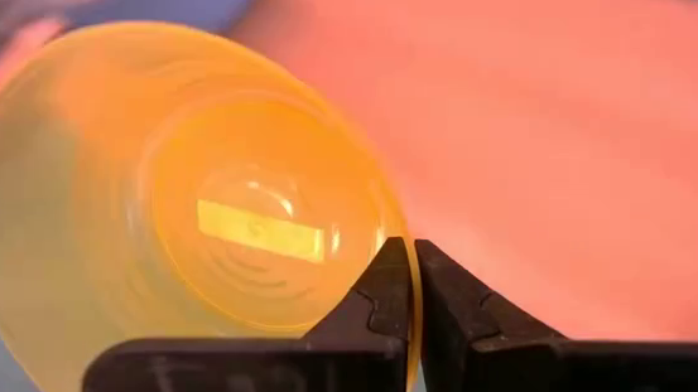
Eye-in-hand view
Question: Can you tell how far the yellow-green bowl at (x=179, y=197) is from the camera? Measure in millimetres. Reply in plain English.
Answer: The z-distance from the camera to the yellow-green bowl at (x=179, y=197) is 144 millimetres.

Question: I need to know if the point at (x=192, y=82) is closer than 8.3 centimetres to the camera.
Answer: no

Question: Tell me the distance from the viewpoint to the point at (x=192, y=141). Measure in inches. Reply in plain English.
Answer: From the viewpoint of this photo, the point at (x=192, y=141) is 5.5 inches away.

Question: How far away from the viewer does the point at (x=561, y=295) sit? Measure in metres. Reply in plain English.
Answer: From where the picture was taken, the point at (x=561, y=295) is about 0.159 metres away.

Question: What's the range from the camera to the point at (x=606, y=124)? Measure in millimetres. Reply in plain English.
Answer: The point at (x=606, y=124) sits 173 millimetres from the camera.

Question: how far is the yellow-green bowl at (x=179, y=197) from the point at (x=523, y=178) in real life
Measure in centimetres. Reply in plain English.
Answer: As the crow flies, the point at (x=523, y=178) to the yellow-green bowl at (x=179, y=197) is 13.9 centimetres.

